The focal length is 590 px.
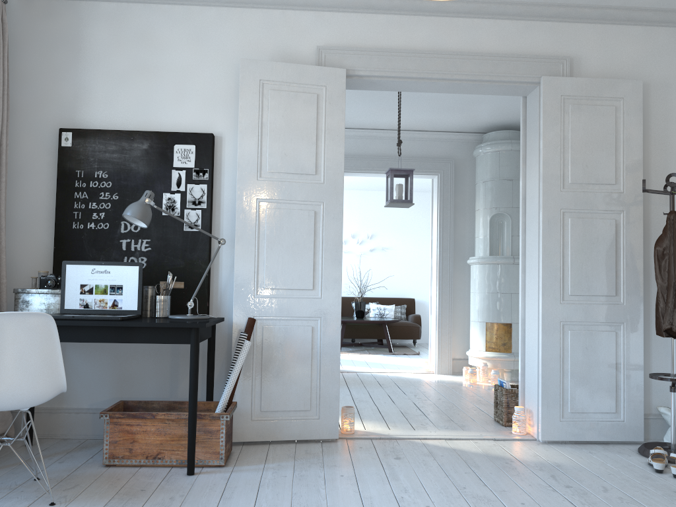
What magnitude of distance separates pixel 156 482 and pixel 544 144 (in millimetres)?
3005

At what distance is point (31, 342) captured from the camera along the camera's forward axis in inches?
95.0

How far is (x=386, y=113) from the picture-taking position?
6.18 meters

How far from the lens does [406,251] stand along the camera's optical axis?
10844 millimetres

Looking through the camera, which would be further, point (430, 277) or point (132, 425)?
point (430, 277)

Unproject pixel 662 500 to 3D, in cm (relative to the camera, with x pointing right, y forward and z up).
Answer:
(150, 270, -109)

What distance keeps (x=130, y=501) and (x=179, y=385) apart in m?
1.14

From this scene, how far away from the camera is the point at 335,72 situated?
3.71 metres

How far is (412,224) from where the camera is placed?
1087cm

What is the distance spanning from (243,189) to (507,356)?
380 cm

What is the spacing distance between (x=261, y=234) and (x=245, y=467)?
53.1 inches

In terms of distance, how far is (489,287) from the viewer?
248 inches

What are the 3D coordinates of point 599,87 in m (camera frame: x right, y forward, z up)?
(1.70, 3.79, 1.15)

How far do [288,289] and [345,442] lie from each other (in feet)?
3.31

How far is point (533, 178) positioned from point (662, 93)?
1024mm

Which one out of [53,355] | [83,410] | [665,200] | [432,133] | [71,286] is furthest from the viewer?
[432,133]

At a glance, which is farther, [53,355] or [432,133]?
[432,133]

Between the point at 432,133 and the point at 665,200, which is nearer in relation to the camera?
the point at 665,200

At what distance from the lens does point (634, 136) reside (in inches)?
149

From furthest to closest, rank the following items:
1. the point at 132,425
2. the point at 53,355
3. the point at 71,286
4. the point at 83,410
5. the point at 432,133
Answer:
the point at 432,133 > the point at 83,410 > the point at 71,286 > the point at 132,425 > the point at 53,355

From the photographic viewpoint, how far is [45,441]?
3.49 m

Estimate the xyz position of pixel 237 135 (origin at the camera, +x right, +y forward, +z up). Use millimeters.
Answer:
(-644, 3744, 823)

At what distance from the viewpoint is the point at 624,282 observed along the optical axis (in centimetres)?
374
